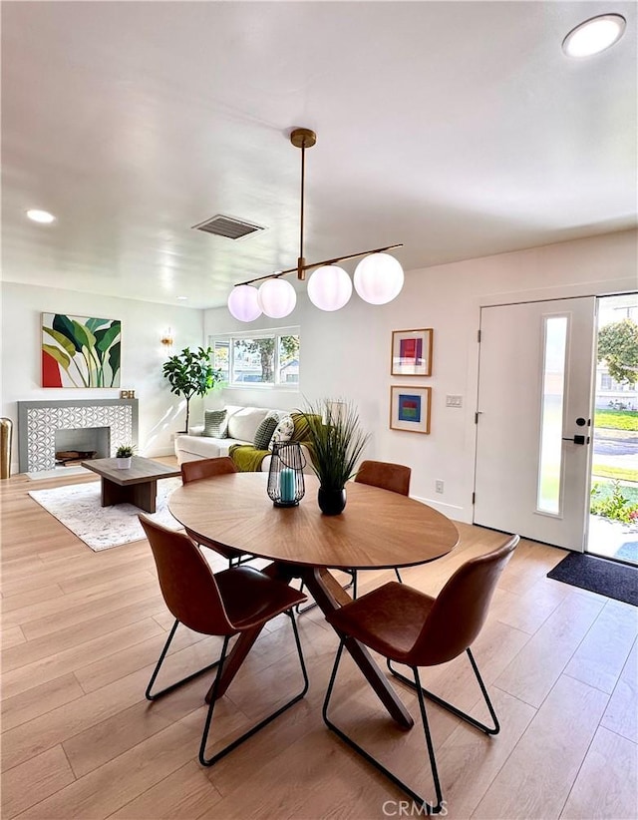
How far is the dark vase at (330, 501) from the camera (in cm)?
185.0
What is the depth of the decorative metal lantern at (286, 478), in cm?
197.5
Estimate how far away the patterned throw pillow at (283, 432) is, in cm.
490.6
